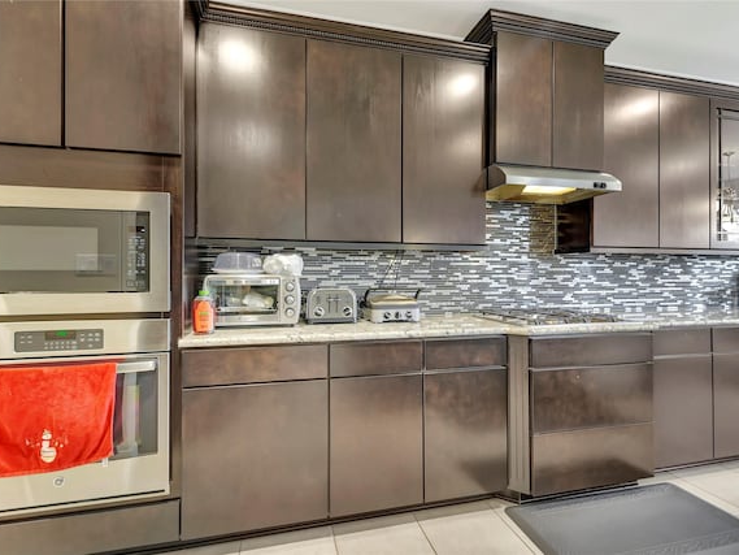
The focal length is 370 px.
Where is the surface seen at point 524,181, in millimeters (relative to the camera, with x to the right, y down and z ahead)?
(832, -521, 2056)

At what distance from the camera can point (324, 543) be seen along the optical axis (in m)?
1.66

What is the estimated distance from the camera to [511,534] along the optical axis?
1.73 metres

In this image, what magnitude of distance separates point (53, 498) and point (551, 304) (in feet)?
9.60

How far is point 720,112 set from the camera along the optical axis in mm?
2686

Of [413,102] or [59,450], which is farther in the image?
[413,102]

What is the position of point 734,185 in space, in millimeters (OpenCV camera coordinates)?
(2565, -650, 2739)

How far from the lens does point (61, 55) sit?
1.38m

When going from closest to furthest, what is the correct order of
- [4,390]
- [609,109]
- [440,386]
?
[4,390], [440,386], [609,109]

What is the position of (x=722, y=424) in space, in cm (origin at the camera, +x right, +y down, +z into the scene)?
(214, 89, 236)

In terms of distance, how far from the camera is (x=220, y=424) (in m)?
1.56

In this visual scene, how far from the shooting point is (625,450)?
206cm

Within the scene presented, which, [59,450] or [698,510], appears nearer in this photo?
[59,450]

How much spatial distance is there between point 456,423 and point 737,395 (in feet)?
6.26

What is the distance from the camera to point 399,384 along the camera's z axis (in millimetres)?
1775

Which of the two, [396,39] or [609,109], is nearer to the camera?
[396,39]

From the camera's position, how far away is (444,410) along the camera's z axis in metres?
1.83

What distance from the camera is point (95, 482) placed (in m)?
1.44

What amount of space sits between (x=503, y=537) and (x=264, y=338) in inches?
55.2

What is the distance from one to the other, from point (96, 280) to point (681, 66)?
3878mm

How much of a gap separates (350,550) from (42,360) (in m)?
1.47

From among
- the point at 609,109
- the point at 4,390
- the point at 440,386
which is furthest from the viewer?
the point at 609,109

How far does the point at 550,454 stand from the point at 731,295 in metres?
2.51
